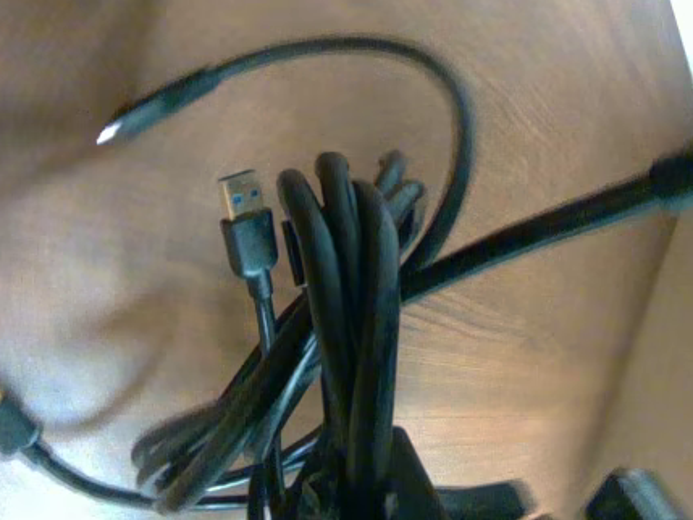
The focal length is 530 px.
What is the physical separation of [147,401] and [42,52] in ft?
0.48

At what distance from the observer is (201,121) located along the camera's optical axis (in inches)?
8.88

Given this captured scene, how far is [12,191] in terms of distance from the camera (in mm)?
184

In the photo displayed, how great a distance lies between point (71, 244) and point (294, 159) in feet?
0.36

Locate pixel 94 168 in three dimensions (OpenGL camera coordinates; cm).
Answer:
(-9.4, 3.4, -20.1)

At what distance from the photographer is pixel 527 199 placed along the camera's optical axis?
1.461 feet

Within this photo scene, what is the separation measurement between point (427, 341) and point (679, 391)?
0.60 m

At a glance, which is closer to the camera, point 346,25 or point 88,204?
point 88,204

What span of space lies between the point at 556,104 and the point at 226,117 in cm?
32.2

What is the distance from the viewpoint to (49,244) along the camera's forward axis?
19.6 centimetres

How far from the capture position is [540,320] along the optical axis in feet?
1.72

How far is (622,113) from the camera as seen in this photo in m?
0.56

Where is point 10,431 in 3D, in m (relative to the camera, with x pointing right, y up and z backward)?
(-0.126, -0.065, -0.201)

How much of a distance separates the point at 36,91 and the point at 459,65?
246 millimetres

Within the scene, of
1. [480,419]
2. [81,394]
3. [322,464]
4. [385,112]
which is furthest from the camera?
[480,419]

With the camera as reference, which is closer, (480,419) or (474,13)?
(474,13)

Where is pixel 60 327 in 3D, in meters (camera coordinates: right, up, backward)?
(-0.109, -0.026, -0.205)

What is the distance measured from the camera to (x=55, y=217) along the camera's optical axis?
19.6cm

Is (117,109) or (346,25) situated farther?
(346,25)

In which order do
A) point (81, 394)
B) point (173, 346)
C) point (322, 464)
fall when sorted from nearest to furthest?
1. point (322, 464)
2. point (81, 394)
3. point (173, 346)

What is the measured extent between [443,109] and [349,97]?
0.08 metres

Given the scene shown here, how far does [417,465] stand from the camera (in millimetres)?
77

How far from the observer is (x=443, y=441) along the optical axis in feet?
1.44
